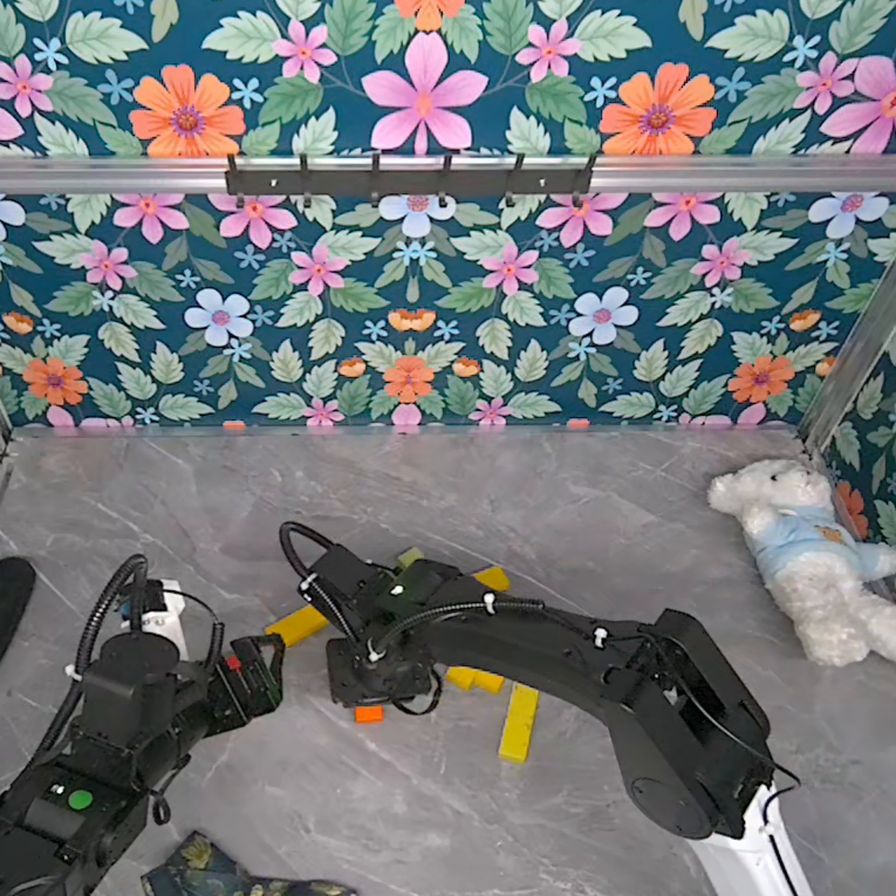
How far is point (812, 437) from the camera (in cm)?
124.3
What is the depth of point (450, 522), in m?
1.13
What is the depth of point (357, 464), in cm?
120.4
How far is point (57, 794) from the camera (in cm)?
58.2
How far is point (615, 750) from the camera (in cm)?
56.9
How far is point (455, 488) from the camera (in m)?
1.17
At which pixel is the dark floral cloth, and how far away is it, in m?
(199, 883), 0.807 m
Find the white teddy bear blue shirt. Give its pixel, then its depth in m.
(820, 574), 0.964 m
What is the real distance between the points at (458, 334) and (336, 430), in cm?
23.3
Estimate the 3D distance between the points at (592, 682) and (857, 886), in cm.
49.9
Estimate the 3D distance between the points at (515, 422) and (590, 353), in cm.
15.4
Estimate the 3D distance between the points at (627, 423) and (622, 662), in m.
0.76
